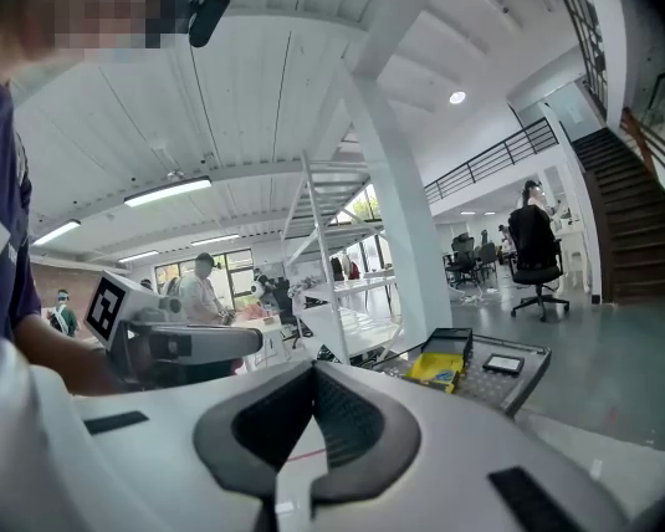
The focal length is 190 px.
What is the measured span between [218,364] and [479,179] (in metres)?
7.06

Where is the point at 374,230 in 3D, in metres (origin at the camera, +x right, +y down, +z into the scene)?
(0.296, -0.247, 1.296)

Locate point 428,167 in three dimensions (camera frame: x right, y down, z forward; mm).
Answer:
(3386, -3456, 5880)

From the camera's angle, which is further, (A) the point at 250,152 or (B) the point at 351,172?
(A) the point at 250,152

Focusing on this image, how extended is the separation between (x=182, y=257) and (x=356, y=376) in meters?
6.17

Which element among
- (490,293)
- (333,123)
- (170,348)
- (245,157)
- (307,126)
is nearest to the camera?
(170,348)

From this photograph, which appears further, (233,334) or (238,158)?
(238,158)

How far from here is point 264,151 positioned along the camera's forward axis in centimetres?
214.9

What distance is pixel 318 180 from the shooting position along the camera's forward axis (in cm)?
144.3

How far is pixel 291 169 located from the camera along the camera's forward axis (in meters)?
2.51

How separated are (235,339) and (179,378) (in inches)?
2.87

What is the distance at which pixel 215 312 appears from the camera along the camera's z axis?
5.594ft

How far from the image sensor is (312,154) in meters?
2.14

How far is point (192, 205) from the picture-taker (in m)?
2.87

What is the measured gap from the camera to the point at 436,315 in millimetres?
1066

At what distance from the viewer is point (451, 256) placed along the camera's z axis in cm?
431.3

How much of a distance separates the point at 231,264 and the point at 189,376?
525.1 cm

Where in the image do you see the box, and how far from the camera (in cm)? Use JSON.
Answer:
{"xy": [440, 369], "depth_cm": 70.5}
